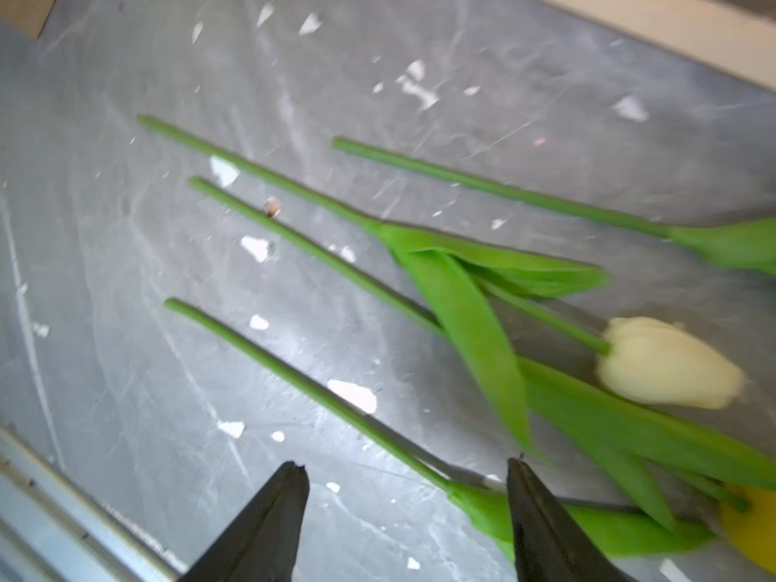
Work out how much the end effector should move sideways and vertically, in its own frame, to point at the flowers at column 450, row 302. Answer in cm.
Right 2.2 cm; up 2.2 cm
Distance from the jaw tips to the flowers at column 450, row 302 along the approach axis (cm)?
6.1 cm
